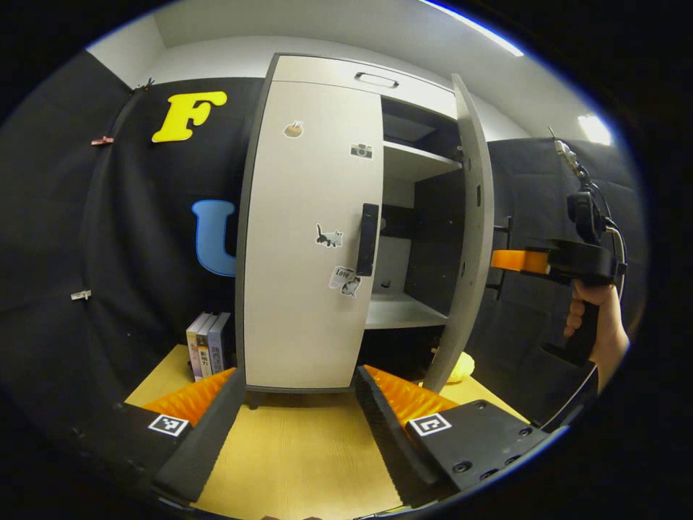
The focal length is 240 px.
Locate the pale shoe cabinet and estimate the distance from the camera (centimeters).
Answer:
(308, 217), 39.5 centimeters

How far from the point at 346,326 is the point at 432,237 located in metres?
0.385

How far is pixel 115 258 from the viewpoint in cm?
60.2

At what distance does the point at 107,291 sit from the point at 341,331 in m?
1.009

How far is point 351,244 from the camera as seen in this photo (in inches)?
16.54

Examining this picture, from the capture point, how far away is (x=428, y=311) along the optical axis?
588 mm

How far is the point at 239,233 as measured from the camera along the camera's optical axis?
1.222 feet

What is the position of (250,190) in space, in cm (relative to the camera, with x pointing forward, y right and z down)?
(36.5, -16.1, -13.9)

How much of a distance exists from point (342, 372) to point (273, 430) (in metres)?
0.263

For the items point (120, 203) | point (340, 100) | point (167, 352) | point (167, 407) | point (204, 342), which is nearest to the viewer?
point (167, 407)

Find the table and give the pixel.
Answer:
[286, 455]

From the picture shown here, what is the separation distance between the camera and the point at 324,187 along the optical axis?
0.394 m

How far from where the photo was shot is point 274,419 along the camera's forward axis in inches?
18.01

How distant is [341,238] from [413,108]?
0.417m

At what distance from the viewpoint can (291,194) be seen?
1.254 feet

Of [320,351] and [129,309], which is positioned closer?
[320,351]

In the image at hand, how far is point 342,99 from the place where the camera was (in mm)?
372

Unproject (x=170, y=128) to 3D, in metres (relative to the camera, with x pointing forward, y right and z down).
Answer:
(0.601, -0.678, -0.634)

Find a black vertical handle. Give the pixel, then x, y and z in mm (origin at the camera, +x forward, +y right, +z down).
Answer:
[368,238], at (388, 37, -40)

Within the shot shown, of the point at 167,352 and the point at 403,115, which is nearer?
the point at 403,115
